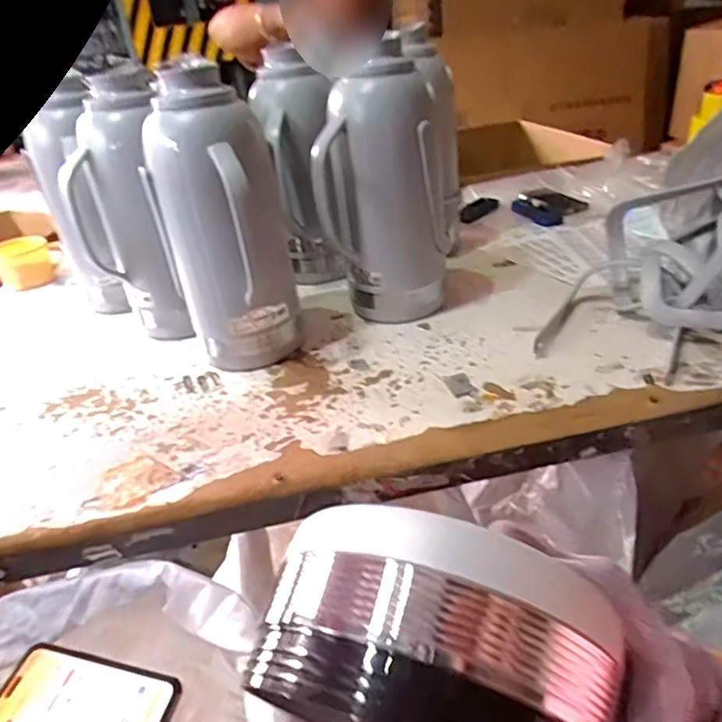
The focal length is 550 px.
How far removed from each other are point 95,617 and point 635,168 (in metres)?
1.346

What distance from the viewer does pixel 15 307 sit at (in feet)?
3.453

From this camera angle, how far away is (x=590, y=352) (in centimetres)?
73.4

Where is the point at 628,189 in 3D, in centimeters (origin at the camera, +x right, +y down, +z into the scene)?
(60.6, -38.8, 125.5)

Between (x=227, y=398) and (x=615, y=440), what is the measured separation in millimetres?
481

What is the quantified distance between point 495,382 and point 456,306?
0.249m

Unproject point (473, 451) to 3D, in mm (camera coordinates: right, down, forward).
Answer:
(124, 99, 611)

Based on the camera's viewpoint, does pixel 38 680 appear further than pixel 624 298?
No

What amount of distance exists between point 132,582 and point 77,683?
9.3cm

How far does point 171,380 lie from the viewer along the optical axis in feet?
2.603

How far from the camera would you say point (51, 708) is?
492mm

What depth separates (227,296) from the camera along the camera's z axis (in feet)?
2.394

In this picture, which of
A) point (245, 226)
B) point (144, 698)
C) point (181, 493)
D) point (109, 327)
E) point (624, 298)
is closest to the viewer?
point (144, 698)

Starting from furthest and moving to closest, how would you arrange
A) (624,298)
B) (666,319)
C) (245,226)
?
(624,298) → (666,319) → (245,226)

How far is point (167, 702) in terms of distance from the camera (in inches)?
19.50

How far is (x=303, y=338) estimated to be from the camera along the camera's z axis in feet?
2.784

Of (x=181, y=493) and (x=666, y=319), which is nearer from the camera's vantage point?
(x=181, y=493)

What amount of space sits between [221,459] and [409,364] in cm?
28.3

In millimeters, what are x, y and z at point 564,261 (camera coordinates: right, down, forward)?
(363, -177, 985)

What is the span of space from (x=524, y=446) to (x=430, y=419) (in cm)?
10.9

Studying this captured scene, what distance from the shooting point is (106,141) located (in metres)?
0.754

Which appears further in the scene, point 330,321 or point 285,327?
point 330,321

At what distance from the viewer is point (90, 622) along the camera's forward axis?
1.832 ft
